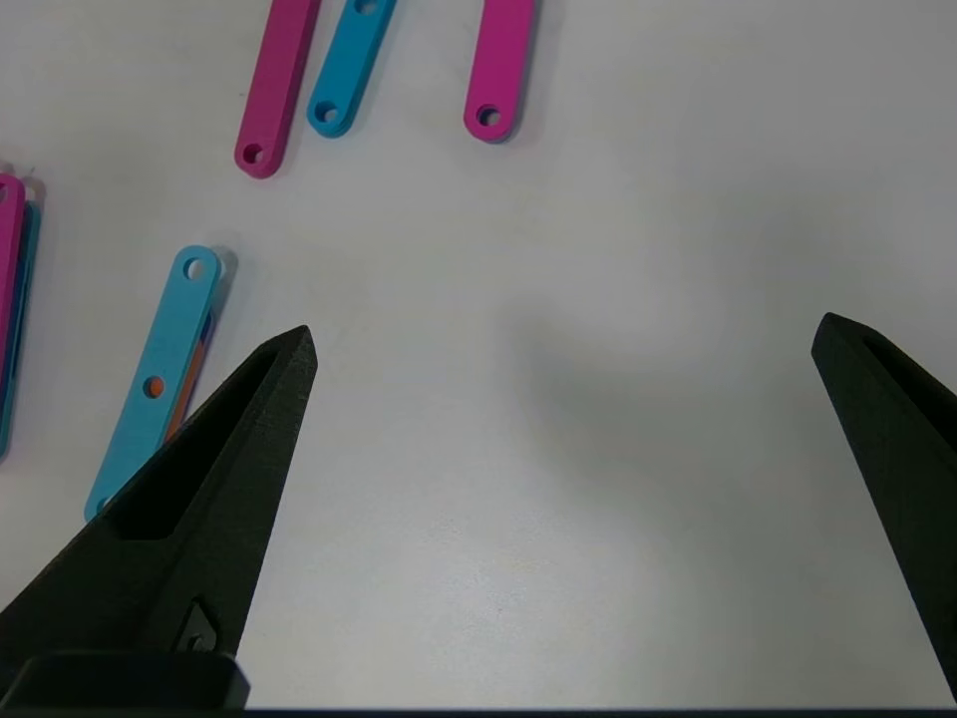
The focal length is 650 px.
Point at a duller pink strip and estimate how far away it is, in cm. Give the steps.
Pixel: (503, 46)
Edge pixels: (472, 63), (525, 73)
Size in pixels = √((525 - 472)² + (73 - 63)²) = 54 px
Actual size ≈ 2.2 cm
Distance from the camera = focal length · actual size / size in pixels = 650 · 2.2 / 54 = 26.5 cm
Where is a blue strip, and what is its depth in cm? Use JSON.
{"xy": [179, 320], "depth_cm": 25.9}
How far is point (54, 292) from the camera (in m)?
0.283
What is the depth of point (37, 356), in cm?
27.9
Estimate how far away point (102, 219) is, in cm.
28.4
